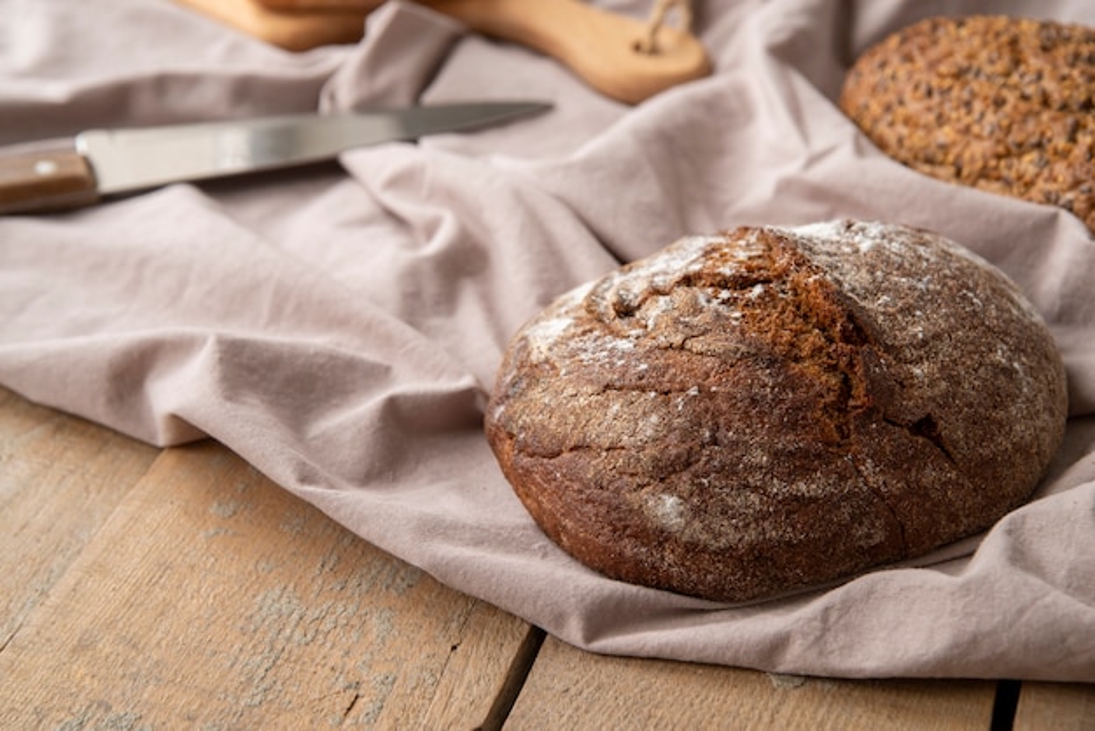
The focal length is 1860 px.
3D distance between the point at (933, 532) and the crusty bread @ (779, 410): 71 mm
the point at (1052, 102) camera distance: 822 mm
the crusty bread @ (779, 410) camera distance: 667 mm
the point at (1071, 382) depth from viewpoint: 748 mm
